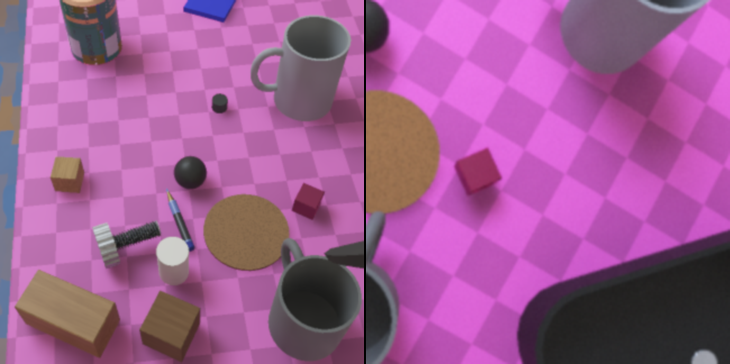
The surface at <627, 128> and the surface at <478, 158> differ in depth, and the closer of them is the surface at <478, 158>.
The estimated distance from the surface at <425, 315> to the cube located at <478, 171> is 12.1 centimeters.
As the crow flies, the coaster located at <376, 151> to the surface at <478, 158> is 8.1 centimeters.
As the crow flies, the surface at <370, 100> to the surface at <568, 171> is 17.1 centimeters.
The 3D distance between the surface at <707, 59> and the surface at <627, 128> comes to 9.9 centimeters.
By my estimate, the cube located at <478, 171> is 37.4 centimeters from the camera.
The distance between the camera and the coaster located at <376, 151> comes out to 37.6 centimeters.
